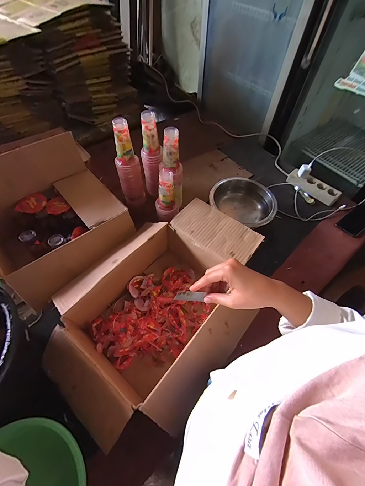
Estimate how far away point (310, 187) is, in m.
0.840
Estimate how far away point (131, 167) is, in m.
0.658
